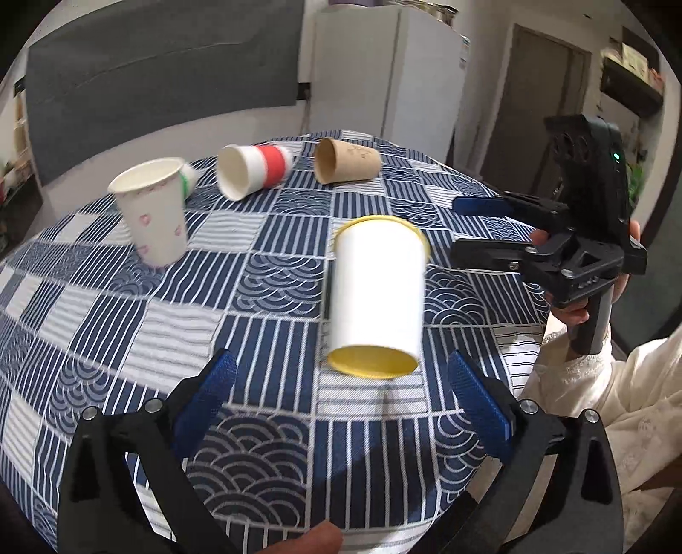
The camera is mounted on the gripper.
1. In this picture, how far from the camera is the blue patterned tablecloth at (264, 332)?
7.1 inches
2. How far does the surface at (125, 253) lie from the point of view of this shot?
8.7 inches
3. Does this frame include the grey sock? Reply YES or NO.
NO
